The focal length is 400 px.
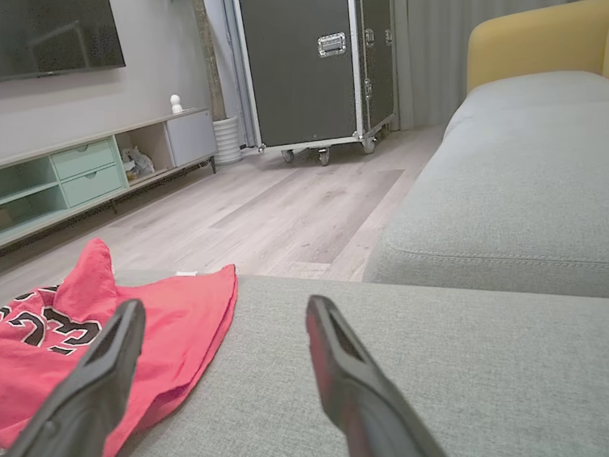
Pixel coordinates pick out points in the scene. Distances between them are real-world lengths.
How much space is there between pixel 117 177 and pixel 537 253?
222.3 centimetres

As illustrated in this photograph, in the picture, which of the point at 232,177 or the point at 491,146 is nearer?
the point at 491,146

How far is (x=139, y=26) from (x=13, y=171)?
148.8cm

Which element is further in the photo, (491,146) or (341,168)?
(341,168)

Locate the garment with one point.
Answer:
(58, 352)

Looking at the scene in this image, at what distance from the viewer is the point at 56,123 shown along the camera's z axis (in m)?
2.24

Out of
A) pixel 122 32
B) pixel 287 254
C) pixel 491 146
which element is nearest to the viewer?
pixel 491 146

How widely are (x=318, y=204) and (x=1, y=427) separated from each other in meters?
1.79

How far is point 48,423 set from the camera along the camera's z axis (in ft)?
0.19

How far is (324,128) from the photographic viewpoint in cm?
267.7

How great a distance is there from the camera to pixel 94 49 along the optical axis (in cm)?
239.1

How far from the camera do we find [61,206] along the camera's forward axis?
6.417ft

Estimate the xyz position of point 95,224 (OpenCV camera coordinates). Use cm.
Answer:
(-125.1, -3.7, 224.7)

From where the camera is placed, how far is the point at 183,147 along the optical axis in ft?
9.11

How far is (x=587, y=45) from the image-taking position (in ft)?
7.55

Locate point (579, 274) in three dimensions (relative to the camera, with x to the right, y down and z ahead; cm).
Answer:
(30.7, 5.4, 51.1)

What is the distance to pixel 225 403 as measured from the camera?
0.26 metres

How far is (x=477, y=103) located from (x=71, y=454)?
1.95m
